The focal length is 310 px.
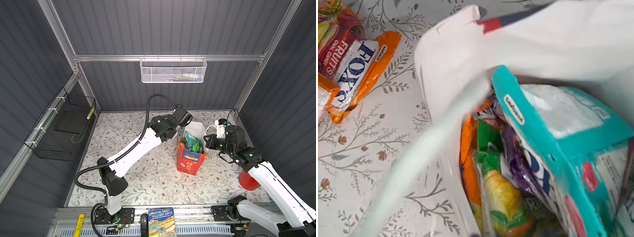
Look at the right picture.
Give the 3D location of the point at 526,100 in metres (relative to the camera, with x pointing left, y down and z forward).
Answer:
(-0.033, -0.013, 0.228)

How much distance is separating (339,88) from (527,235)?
239mm

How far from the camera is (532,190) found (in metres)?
0.274

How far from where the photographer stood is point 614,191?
0.241 meters

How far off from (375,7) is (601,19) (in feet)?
1.116

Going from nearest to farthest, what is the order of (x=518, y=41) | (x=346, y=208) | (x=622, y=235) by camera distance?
(x=518, y=41), (x=622, y=235), (x=346, y=208)

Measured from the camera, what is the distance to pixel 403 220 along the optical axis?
373mm

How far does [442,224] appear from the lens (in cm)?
37.8

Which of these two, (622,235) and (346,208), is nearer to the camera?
(622,235)

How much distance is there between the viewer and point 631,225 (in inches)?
8.41

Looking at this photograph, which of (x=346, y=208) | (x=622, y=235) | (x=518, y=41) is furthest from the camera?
(x=346, y=208)

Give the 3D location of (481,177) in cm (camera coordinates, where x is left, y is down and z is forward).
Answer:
(-0.2, 4.5, 27.5)

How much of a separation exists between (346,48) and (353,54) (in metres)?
0.011

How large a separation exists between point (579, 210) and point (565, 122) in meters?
0.055

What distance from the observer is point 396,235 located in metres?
0.369

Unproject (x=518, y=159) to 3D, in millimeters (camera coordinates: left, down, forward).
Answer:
(-31, 30, 271)

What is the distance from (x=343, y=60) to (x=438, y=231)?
22.1 cm

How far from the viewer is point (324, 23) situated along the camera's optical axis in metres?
0.354

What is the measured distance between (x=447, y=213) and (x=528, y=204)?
0.442 feet

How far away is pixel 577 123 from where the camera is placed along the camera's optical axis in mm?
245

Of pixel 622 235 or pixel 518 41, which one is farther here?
pixel 622 235

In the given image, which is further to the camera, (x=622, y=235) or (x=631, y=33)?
(x=622, y=235)

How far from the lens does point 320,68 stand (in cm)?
35.8
